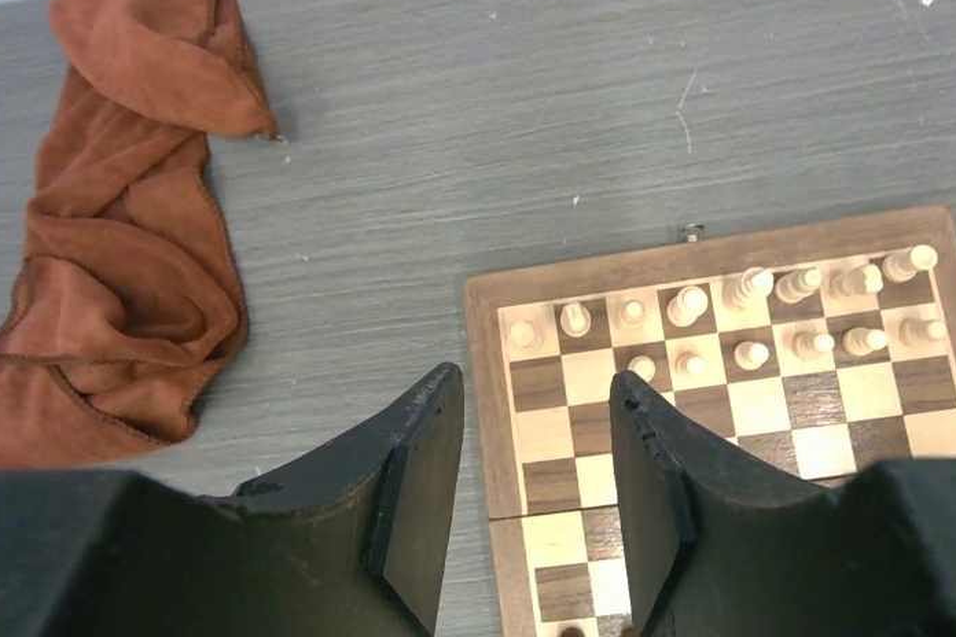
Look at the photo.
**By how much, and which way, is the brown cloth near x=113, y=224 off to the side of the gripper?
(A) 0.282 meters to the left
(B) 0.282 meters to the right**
(A)

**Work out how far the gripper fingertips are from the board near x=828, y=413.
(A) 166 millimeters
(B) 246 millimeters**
(B)

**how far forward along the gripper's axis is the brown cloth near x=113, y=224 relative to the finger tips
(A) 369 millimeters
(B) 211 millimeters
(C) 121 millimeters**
(B)

